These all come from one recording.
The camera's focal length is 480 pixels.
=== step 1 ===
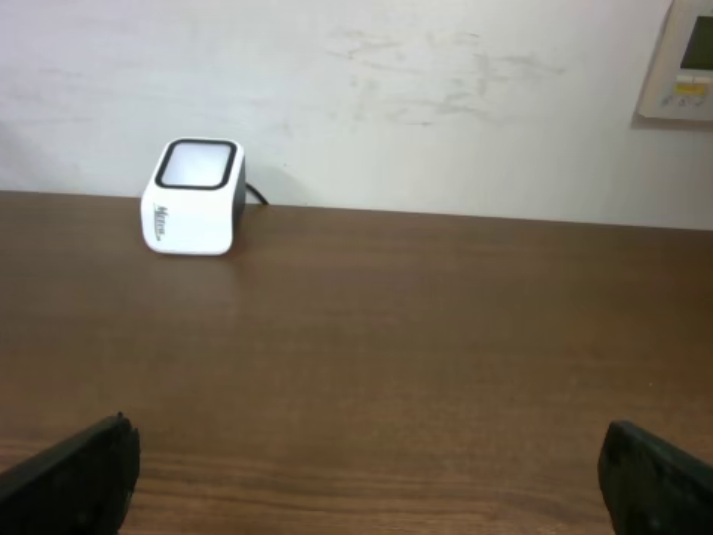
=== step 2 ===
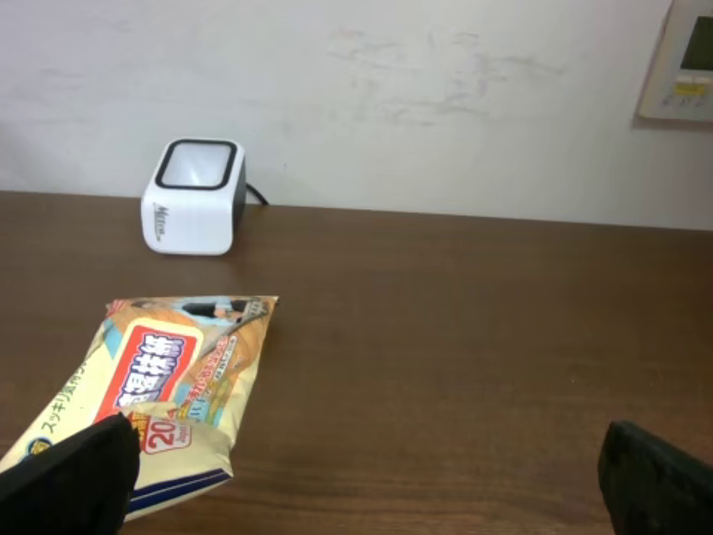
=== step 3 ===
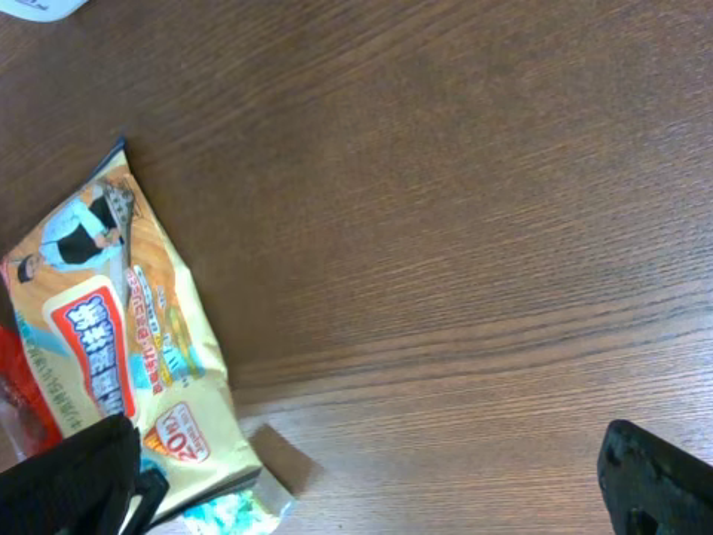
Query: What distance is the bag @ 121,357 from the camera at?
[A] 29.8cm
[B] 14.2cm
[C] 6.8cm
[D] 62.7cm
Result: A
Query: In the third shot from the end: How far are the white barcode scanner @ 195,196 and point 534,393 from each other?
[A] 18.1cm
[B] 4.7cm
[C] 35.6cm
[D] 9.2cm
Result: C
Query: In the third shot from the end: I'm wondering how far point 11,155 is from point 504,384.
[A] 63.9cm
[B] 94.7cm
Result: A
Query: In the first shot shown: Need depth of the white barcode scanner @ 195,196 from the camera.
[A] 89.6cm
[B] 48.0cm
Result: B
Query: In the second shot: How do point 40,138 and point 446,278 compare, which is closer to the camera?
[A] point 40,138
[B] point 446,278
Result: B
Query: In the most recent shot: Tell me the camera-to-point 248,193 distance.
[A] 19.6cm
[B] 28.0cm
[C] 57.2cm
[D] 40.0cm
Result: B
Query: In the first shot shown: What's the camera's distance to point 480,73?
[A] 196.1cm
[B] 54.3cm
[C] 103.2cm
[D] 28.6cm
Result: B
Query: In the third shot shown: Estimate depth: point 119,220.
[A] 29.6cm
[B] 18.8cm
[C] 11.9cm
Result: A
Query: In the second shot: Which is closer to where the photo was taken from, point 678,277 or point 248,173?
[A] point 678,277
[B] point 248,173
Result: A
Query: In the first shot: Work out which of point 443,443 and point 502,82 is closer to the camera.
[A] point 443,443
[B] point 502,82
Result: A
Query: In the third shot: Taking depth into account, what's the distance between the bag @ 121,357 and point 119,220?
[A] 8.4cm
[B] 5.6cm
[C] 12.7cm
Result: A
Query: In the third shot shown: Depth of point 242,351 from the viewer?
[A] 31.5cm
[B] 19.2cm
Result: A
